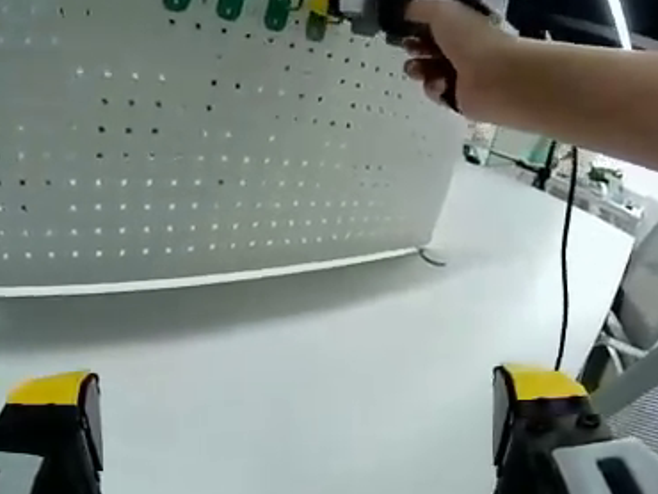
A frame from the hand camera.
Operator: How far is it from the newest hook at (315, 20) over to the white bench at (255, 400) (cm)? Leave out the unit.
Robot: 37.8
Operator: please estimate depth for the white bench at (255, 400)
I need it in cm. Leave out the unit.
Robot: 30.0
Operator: How far into the scene is the newest hook at (315, 20), counting from the camera (cm)? Leave out the unit.
Robot: 34.7
Operator: From the camera's point of view, which is nearer: the surface at (155, 411) or the surface at (530, 212)?
Robot: surface at (155, 411)
